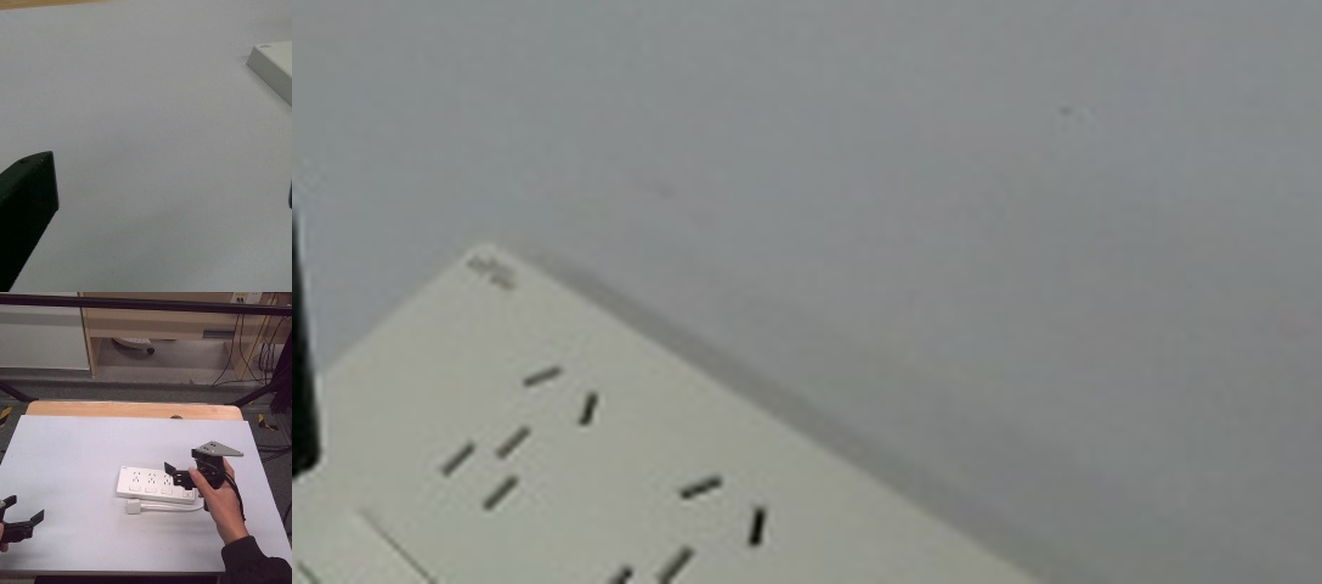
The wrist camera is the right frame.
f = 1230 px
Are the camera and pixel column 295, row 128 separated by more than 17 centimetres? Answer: yes
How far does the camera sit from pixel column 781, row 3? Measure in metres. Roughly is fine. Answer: 0.36 metres
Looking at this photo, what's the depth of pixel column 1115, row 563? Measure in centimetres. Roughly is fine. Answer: 24 centimetres
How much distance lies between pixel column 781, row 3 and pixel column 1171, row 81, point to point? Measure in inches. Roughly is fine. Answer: 4 inches
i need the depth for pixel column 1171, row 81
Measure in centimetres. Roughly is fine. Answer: 32 centimetres
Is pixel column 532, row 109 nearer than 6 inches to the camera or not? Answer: no
